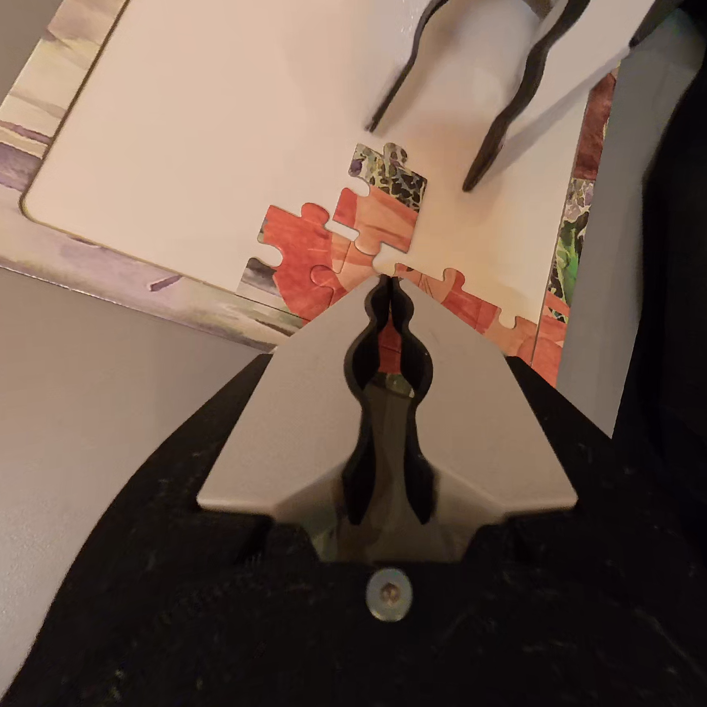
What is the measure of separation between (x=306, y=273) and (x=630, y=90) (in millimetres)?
218

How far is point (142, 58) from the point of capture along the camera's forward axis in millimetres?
130

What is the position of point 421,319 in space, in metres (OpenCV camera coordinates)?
(0.019, -0.010, 0.108)

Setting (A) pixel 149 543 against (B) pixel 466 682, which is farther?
(A) pixel 149 543

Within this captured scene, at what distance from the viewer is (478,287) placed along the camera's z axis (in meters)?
0.167

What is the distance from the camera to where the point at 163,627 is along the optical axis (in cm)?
5.3

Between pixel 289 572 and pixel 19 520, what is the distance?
106 mm

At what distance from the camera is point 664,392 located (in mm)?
177

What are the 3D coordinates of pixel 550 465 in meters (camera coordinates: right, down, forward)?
(0.035, 0.020, 0.069)

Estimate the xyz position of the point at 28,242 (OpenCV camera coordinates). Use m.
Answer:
(-0.091, -0.033, 0.122)

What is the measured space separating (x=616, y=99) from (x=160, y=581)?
27.8 cm

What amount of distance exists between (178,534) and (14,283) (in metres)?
0.099

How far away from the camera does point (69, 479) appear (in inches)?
4.95

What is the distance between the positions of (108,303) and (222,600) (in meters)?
0.104

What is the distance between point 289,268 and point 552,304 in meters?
0.123

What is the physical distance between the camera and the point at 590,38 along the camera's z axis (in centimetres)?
10.7

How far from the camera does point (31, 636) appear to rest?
0.123 meters

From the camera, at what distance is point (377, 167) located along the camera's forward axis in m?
0.153

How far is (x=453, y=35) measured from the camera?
0.164 meters
